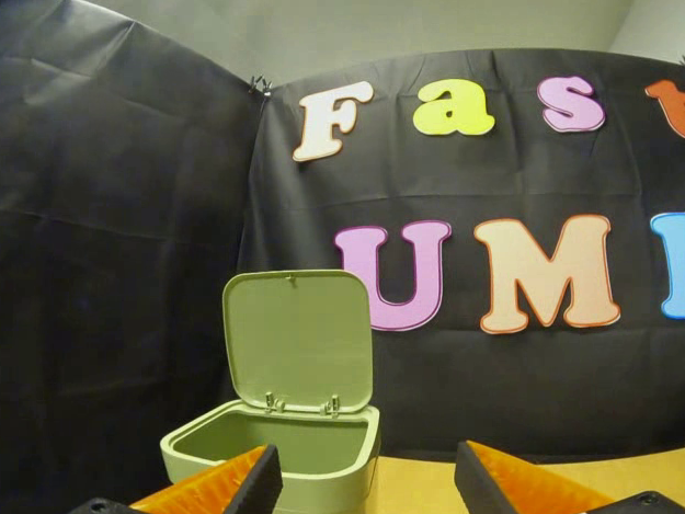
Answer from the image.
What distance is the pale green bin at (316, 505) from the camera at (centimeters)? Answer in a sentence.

From where the picture was taken, the pale green bin at (316, 505) is about 20.4cm away.

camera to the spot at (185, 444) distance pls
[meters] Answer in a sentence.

The camera is separated from the spot at (185, 444) by 0.286m.

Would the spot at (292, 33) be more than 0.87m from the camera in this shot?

Yes

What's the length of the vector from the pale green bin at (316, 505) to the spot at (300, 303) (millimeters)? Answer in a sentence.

The real-world distance between the pale green bin at (316, 505) and the spot at (300, 303) is approximately 253mm.

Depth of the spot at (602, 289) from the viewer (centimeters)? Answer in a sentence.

From the lens, the spot at (602, 289) is about 62.3cm away.

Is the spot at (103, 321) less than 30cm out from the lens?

No

